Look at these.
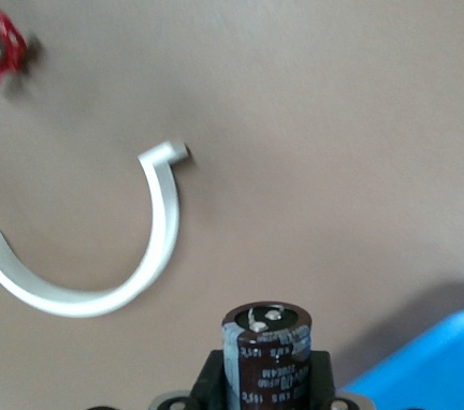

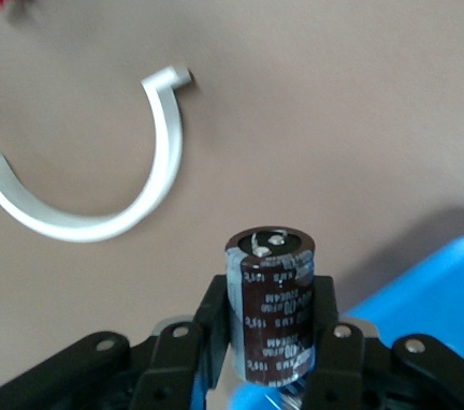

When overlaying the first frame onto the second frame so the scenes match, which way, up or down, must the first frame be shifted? Up
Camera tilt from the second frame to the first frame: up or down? Up
